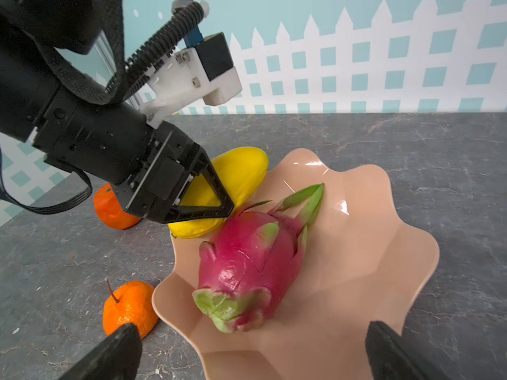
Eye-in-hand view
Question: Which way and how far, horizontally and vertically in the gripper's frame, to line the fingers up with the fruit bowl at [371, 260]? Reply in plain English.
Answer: Go 11.7 centimeters to the right and 6.4 centimeters down.

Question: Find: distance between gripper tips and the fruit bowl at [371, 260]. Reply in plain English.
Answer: 18.0 centimeters, roughly.

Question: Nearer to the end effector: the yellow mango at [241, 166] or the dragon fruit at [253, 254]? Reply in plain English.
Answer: Looks like the dragon fruit.

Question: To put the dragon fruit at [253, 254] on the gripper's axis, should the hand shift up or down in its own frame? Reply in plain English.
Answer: It's down.

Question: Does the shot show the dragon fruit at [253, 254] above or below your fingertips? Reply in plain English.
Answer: In the shot, the dragon fruit at [253, 254] is above the fingertips.

